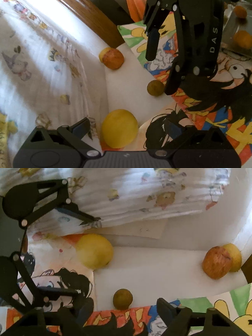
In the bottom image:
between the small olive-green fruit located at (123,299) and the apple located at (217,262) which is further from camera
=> the apple
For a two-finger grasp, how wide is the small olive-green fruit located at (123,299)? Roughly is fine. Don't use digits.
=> three centimetres
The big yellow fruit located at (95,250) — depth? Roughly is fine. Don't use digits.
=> twenty centimetres
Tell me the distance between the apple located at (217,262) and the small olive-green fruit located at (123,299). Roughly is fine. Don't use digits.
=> nineteen centimetres
